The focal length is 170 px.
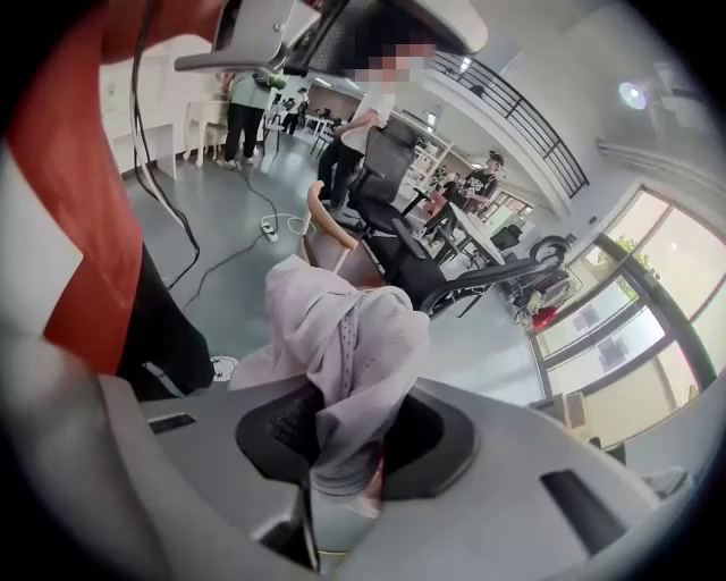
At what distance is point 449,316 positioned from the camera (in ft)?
6.337

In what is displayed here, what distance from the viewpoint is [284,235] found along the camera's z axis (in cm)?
144.2

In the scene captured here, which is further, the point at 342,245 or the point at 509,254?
the point at 509,254

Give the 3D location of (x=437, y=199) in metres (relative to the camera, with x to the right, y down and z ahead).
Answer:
(1.938, -2.336, 3.930)

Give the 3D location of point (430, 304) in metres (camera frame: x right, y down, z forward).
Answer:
(0.406, 0.092, 0.979)

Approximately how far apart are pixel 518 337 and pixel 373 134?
160.77 inches

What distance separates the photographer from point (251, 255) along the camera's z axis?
1.177 metres

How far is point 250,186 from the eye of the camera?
167.0 centimetres

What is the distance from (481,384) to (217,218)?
312.8 cm

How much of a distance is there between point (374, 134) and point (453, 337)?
2.150 m

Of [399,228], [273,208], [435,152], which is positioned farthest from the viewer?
[435,152]

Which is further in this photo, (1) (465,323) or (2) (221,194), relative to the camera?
(1) (465,323)

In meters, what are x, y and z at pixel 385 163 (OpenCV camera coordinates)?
(0.214, -1.181, 1.396)

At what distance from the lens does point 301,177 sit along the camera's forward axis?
230.6cm

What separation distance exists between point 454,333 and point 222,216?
2.674 m

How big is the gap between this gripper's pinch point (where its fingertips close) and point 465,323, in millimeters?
2345

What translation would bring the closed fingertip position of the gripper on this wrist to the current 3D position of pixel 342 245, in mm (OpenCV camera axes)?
(-60, -197, 443)

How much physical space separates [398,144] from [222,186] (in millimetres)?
1974

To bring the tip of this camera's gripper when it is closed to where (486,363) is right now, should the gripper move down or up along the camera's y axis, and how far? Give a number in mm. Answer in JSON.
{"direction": "down", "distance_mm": 858}

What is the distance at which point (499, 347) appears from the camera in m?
2.089

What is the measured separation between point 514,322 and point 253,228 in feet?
15.257

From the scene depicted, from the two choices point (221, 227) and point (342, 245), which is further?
point (221, 227)

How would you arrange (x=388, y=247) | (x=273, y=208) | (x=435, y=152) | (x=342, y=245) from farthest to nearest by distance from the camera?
(x=435, y=152)
(x=273, y=208)
(x=388, y=247)
(x=342, y=245)

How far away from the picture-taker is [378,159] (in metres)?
1.345

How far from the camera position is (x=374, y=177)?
146.1cm

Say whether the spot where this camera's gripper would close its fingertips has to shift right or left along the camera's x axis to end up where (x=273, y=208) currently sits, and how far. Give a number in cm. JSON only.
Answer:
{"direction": "left", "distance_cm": 93.3}

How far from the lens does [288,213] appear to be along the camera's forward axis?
164.2cm
